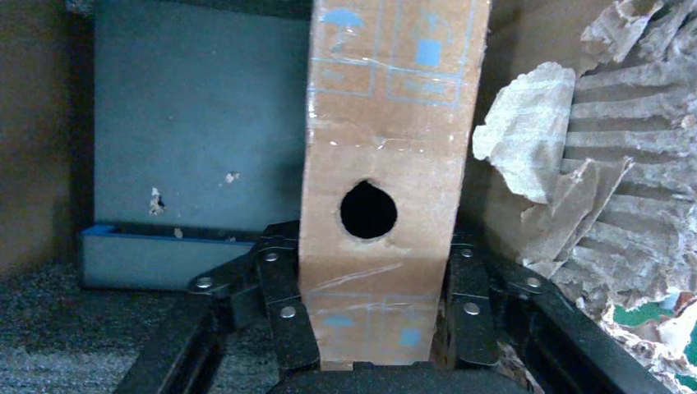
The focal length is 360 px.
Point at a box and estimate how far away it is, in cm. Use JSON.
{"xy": [398, 49], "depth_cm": 9.7}
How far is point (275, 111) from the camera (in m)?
0.242
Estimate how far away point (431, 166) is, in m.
0.106
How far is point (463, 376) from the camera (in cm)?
6.7
